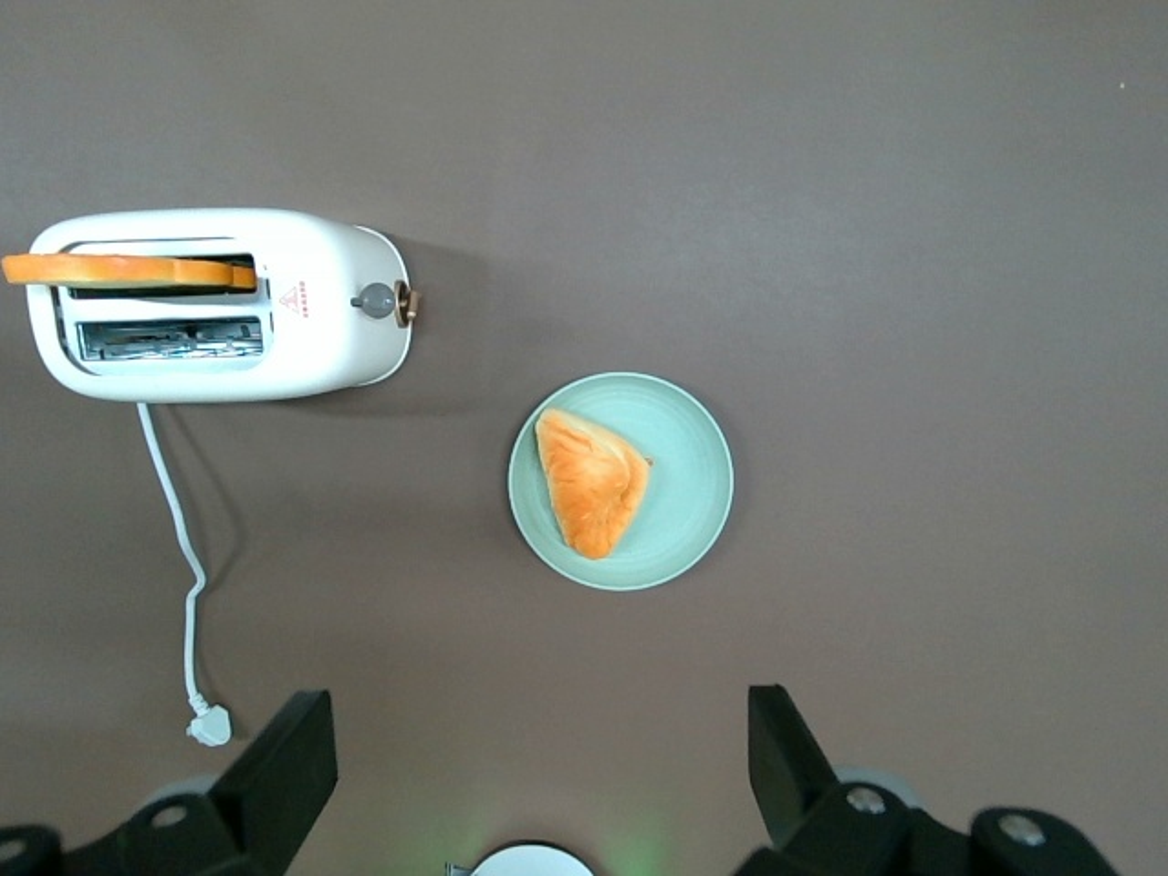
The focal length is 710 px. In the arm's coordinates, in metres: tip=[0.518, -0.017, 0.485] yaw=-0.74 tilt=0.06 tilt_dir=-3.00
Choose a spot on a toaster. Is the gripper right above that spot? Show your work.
Toaster: pixel (322, 323)
Where the gripper would land: (603, 406)
Offset right in the picture ≈ -0.184 m
Offset up in the picture ≈ 0.078 m
Picture right, in the arm's axes = (cos(yaw), sin(yaw)) = (cos(-0.74), sin(-0.74)) = (0.738, -0.674)
Picture up, in the arm's axes = (-sin(yaw), cos(yaw)) = (0.674, 0.738)
Move = offset right × picture right + offset up × picture up = -0.184 × (0.738, -0.674) + 0.078 × (0.674, 0.738) = (-0.083, 0.182) m
Target = tip + move = (0.518, -0.017) + (-0.083, 0.182) = (0.435, 0.165) m
Length of the move = √((-0.083)² + 0.182²) = 0.200 m
Lined up (within 0.02 m)? 0.200 ≥ 0.02, so no
